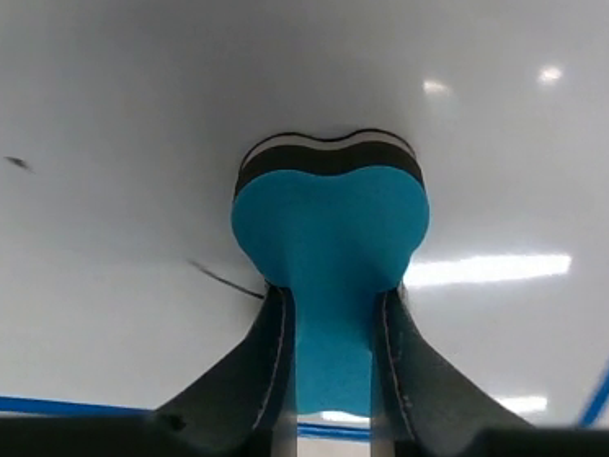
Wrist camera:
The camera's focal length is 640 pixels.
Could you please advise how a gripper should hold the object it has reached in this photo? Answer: Pinch its narrow middle from both sides.
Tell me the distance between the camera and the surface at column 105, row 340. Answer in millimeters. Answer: 183 mm
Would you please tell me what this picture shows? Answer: A gripper's two dark fingers are around a teal whiteboard eraser on a glossy, pale whiteboard with a few dark marks.
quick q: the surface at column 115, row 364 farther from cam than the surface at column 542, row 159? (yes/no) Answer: yes
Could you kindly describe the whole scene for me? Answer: A teal eraser with a dark layer along its edge rests on a shiny, greyish-white board, with two dark gripper fingers on either side of its narrow part. There are a couple of dark marks on the board to the left and bright light reflections on the right. Blue lines run along the bottom and at the lower right.
